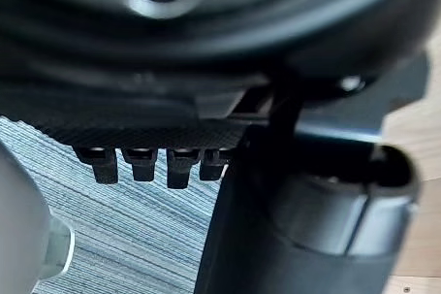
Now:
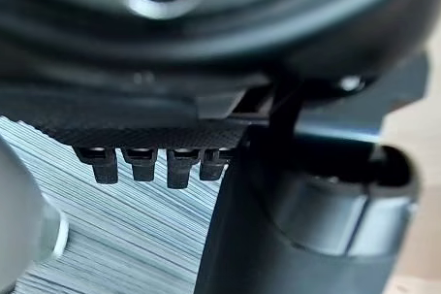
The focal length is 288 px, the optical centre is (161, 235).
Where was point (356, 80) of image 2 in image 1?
on the gripper
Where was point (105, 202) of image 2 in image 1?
[99, 212]
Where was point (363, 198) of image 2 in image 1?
on the gripper
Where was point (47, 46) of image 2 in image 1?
on the gripper
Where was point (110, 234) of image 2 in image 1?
[106, 245]
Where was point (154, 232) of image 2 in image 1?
[151, 241]
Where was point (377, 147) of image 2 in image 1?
on the gripper
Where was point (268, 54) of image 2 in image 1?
on the gripper
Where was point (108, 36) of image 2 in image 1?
on the gripper
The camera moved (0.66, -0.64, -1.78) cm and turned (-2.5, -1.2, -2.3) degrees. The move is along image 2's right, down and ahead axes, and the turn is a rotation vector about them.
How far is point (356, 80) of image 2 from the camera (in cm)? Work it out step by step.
Match in image 1: it moves with the camera, so can't triangulate
Estimated depth ≈ 4.6 cm
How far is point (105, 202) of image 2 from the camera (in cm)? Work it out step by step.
Match in image 1: (99, 212)
Lens distortion: small
Without the rotation = (99, 212) rotated by (2.5, 1.2, 2.3) degrees = (106, 197)
Parallax in y = 197 − 202 = -5 px, too small to triangulate
Estimated depth ≈ 52.7 cm
